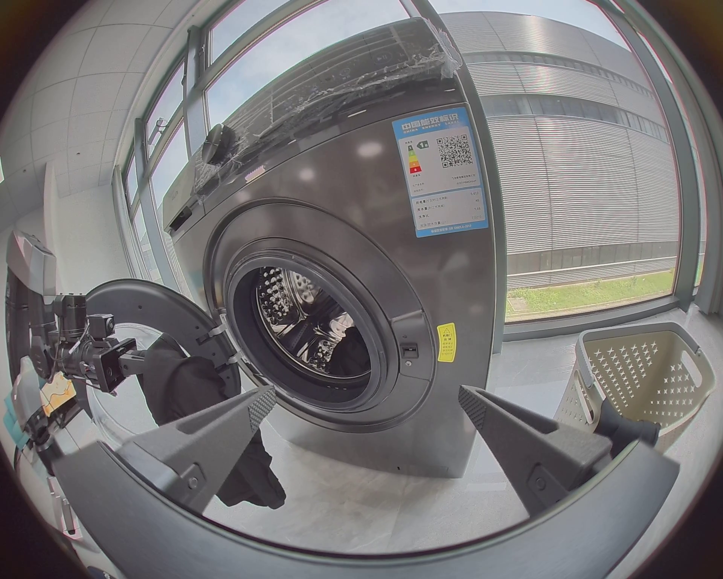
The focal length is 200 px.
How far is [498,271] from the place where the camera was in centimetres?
60.5

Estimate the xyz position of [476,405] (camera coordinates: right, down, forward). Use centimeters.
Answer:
(5.6, 5.7, 7.8)

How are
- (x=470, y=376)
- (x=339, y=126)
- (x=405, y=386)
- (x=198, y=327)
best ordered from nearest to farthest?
(x=339, y=126) < (x=470, y=376) < (x=405, y=386) < (x=198, y=327)

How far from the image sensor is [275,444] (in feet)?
1.836

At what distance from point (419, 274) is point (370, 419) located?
0.293 m

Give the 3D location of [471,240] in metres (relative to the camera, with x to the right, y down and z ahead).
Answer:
(0.098, -0.044, 0.159)

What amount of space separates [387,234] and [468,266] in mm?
83

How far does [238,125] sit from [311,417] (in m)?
0.557

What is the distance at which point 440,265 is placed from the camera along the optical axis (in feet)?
0.585

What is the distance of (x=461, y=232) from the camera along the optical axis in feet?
0.523

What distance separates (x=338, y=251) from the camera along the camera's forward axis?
216 millimetres

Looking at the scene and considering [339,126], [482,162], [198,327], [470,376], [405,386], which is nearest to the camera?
[482,162]

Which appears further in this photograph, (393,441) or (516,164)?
(516,164)

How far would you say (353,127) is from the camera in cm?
15.0

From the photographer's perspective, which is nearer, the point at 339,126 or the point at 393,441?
the point at 339,126

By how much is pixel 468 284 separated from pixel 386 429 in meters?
0.301

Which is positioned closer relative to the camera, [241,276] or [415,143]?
[415,143]

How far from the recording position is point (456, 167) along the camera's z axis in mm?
139

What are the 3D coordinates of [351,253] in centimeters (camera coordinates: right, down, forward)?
(-1.1, -3.9, 21.0)

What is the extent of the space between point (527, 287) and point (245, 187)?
39.77 inches

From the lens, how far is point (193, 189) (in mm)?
236

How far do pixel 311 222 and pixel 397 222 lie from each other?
0.097 meters

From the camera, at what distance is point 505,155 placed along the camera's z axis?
1.721 ft
